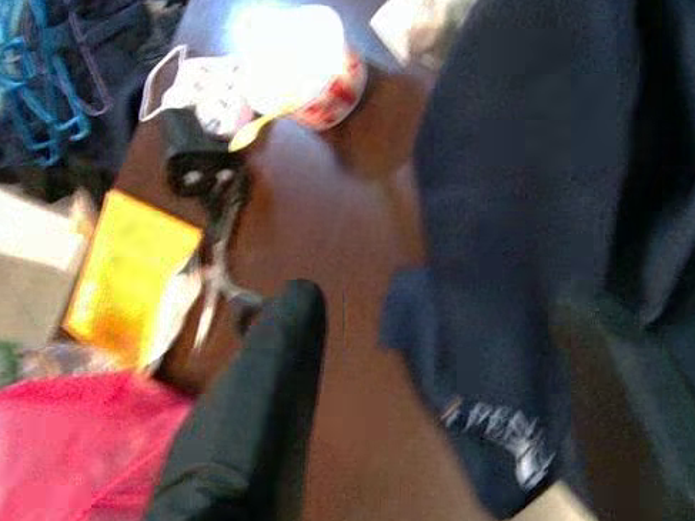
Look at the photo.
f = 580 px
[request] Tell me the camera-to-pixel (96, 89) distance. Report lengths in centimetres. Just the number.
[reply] 88.1
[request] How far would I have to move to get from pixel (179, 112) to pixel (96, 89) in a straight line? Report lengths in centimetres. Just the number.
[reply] 49.2
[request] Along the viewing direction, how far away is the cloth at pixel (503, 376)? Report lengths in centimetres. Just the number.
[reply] 25.3
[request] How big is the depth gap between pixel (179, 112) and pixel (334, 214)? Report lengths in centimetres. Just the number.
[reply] 9.3
